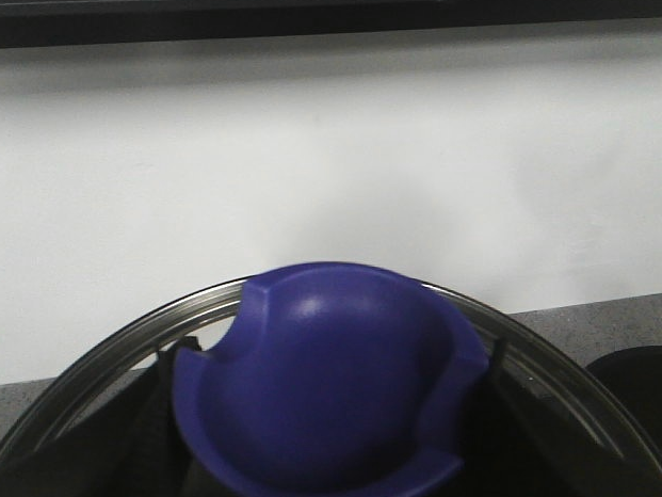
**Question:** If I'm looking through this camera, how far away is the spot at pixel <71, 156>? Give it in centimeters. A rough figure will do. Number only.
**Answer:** 37

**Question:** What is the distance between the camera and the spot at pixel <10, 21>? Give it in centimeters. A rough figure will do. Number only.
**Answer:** 26

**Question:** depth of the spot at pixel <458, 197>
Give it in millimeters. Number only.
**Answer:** 455

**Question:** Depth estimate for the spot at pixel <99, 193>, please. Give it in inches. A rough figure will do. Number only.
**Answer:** 15

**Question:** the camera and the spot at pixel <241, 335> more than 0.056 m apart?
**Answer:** Yes.

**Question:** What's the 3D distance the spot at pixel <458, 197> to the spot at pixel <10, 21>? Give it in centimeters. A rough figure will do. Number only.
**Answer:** 34

